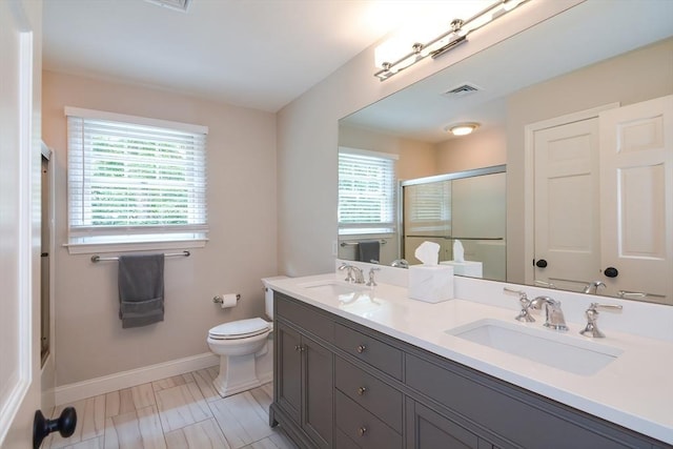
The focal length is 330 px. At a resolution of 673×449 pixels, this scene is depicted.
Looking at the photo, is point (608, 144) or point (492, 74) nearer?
point (608, 144)

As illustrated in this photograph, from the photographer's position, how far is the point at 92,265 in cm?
246

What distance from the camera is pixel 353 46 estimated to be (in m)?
2.07

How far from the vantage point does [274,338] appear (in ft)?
6.73

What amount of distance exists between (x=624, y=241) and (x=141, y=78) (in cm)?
302

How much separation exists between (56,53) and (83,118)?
17.4 inches

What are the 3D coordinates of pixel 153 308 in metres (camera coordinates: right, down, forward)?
(-1.43, 0.66, 2.57)

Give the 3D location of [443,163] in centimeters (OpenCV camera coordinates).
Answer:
(55, -31, 169)

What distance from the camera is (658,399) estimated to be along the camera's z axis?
68cm

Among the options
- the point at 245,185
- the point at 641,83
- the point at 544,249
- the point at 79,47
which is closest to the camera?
the point at 641,83

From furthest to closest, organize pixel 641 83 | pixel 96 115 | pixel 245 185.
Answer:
pixel 245 185
pixel 96 115
pixel 641 83

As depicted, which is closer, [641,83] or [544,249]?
[641,83]

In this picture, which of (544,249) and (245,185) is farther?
(245,185)

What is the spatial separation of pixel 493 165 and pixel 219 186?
7.55 ft

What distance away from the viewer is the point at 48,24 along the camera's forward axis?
5.97 ft

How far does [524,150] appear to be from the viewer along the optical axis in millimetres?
1367

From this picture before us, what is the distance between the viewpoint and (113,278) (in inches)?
99.8

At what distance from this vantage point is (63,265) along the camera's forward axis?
2369mm

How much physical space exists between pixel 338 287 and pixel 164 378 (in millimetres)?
1752

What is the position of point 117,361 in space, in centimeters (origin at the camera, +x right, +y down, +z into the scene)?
(-169, 105, 254)

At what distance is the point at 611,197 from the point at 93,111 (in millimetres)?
3107

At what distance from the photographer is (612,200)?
3.65 feet

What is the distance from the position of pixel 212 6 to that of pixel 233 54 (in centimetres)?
46
